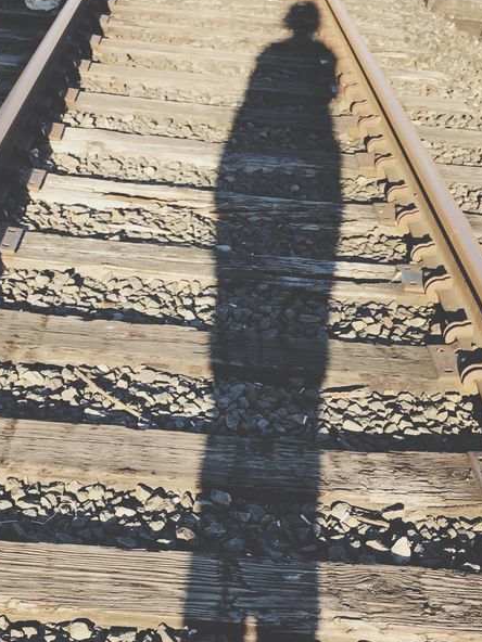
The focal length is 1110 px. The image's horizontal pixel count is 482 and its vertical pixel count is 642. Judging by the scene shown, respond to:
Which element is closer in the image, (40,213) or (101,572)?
(101,572)

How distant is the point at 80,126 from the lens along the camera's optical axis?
5.88m

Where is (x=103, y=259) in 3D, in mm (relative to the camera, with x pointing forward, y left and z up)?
(4250, 517, 226)

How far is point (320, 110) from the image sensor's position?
6.71 meters

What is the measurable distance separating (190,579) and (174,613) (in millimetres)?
128

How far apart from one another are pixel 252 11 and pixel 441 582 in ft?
23.2

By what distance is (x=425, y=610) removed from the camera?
2.49 metres

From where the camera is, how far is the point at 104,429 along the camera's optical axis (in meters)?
3.13

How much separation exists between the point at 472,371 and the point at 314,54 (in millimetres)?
4767

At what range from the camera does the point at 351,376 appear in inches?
142

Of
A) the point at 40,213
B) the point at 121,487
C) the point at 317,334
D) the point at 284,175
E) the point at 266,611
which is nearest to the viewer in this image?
the point at 266,611

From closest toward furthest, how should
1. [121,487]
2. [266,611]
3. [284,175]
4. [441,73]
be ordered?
[266,611]
[121,487]
[284,175]
[441,73]

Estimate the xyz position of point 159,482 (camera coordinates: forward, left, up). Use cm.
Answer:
(293, 22, -43)

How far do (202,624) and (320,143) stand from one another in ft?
13.3

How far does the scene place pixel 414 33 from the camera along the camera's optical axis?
356 inches

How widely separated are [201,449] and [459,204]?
2768 millimetres

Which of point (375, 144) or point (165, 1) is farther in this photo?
point (165, 1)

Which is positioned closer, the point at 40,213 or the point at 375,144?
the point at 40,213

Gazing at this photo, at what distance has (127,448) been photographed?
10.00ft

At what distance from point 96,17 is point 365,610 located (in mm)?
6237

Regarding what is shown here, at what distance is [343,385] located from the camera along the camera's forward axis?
141 inches

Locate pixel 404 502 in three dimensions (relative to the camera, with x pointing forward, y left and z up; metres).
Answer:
(2.93, -0.43, -0.48)

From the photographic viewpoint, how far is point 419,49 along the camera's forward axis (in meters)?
8.57
